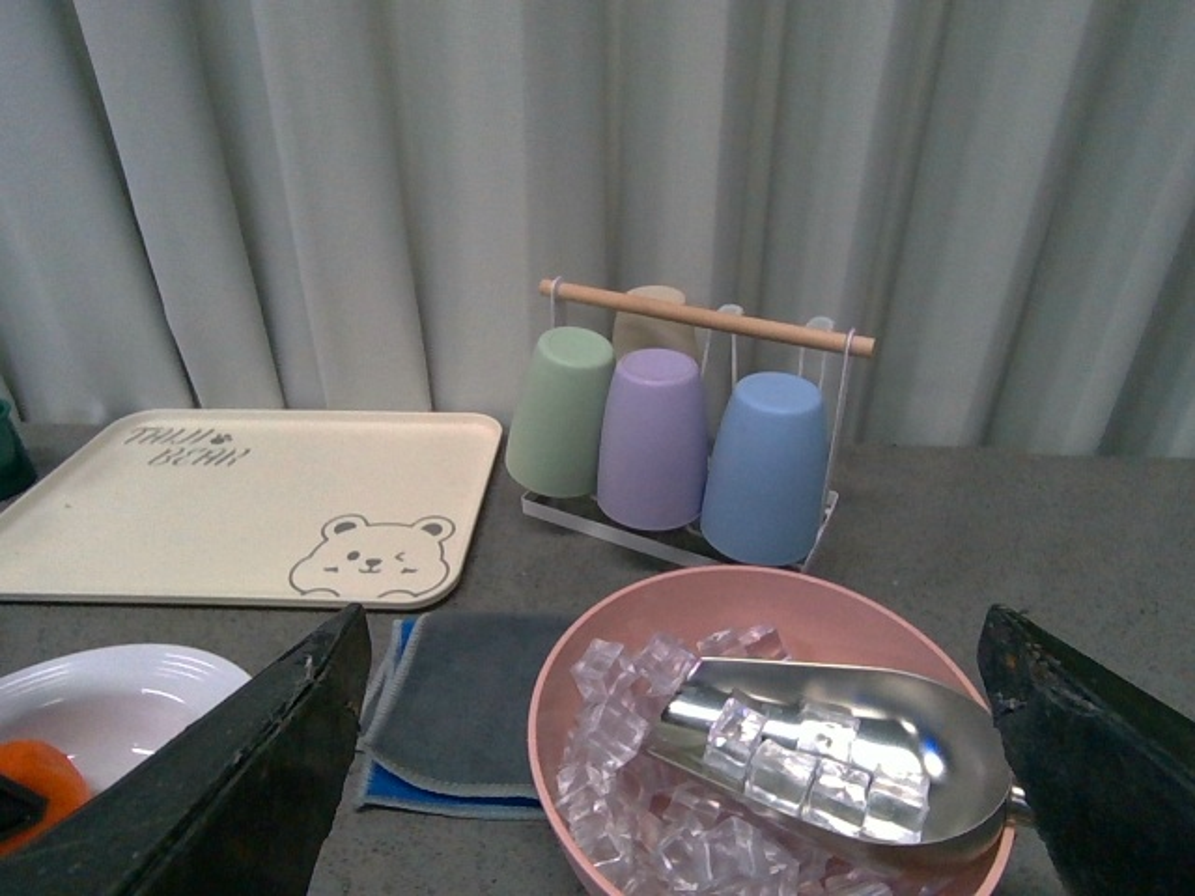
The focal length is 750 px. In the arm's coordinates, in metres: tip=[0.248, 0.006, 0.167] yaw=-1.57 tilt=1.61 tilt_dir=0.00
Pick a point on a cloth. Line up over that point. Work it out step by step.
Cloth: at (445, 710)
Going straight down, the gripper lands: below the image
Error right in the image ≈ -0.104 m
Error up in the image ≈ 0.233 m
Image right, in the arm's axes = (cos(yaw), sin(yaw)) = (cos(-1.57), sin(-1.57)) = (0.001, -1.000)
Image up, in the arm's axes = (-sin(yaw), cos(yaw)) = (1.000, 0.001)
Move = error right × image right + error up × image up = -0.104 × (0.001, -1.000) + 0.233 × (1.000, 0.001) = (0.233, 0.104) m
Goal = tip + move = (0.248, 0.006) + (0.233, 0.104) = (0.481, 0.110) m
Length of the move = √(0.233² + 0.104²) = 0.255 m
Lined up before the move (within 0.02 m)? 0.255 ≥ 0.02, so no
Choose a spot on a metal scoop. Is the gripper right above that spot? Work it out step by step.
Metal scoop: at (915, 717)
Going straight down, the gripper lands: below the image
Error right in the image ≈ 0.121 m
Error up in the image ≈ 0.148 m
Image right, in the arm's axes = (cos(yaw), sin(yaw)) = (cos(-1.57), sin(-1.57)) = (0.001, -1.000)
Image up, in the arm's axes = (-sin(yaw), cos(yaw)) = (1.000, 0.001)
Move = error right × image right + error up × image up = 0.121 × (0.001, -1.000) + 0.148 × (1.000, 0.001) = (0.148, -0.121) m
Goal = tip + move = (0.248, 0.006) + (0.148, -0.121) = (0.396, -0.115) m
Length of the move = √(0.148² + (-0.121)²) = 0.191 m
Lined up (within 0.02 m)? 0.191 ≥ 0.02, so no
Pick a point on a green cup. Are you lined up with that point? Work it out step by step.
Green cup: at (553, 439)
Going straight down, the gripper lands: below the image
Error right in the image ≈ -0.044 m
Error up in the image ≈ 0.386 m
Image right, in the arm's axes = (cos(yaw), sin(yaw)) = (cos(-1.57), sin(-1.57)) = (0.001, -1.000)
Image up, in the arm's axes = (-sin(yaw), cos(yaw)) = (1.000, 0.001)
Move = error right × image right + error up × image up = -0.044 × (0.001, -1.000) + 0.386 × (1.000, 0.001) = (0.386, 0.044) m
Goal = tip + move = (0.248, 0.006) + (0.386, 0.044) = (0.634, 0.050) m
Length of the move = √(0.386² + 0.044²) = 0.388 m
Lined up (within 0.02 m)? 0.388 ≥ 0.02, so no
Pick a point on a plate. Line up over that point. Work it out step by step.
Plate: at (109, 704)
Going straight down, the gripper lands: below the image
Error right in the image ≈ -0.293 m
Error up in the image ≈ 0.226 m
Image right, in the arm's axes = (cos(yaw), sin(yaw)) = (cos(-1.57), sin(-1.57)) = (0.001, -1.000)
Image up, in the arm's axes = (-sin(yaw), cos(yaw)) = (1.000, 0.001)
Move = error right × image right + error up × image up = -0.293 × (0.001, -1.000) + 0.226 × (1.000, 0.001) = (0.226, 0.293) m
Goal = tip + move = (0.248, 0.006) + (0.226, 0.293) = (0.474, 0.299) m
Length of the move = √(0.226² + 0.293²) = 0.370 m
Lined up before the move (within 0.02 m)? 0.370 ≥ 0.02, so no
